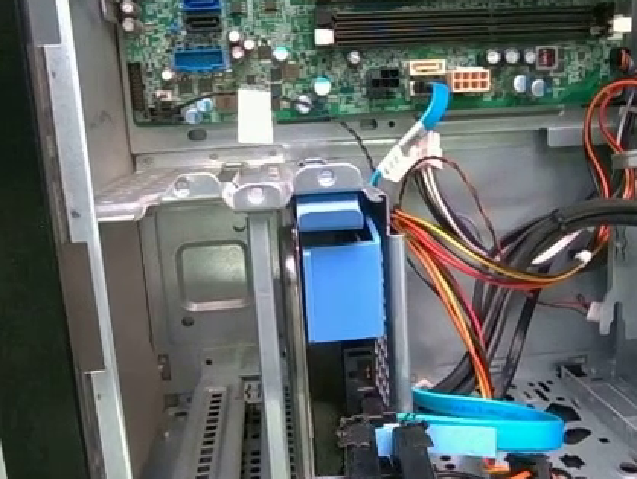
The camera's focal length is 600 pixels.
Give the depth of pixel (328, 281) relative to the camera. Measure in inches. Tell me briefly. In this image, the depth of pixel (328, 281) is roughly 6.4 in.
Give the depth of pixel (41, 78) relative to the camera. Measure in inches. Tell me briefly. In this image, the depth of pixel (41, 78) is roughly 5.3 in.
Give the depth of the disk near (342, 272) relative to the camera. Measure in inches. Tell me briefly. In this image, the depth of the disk near (342, 272) is roughly 6.4 in.
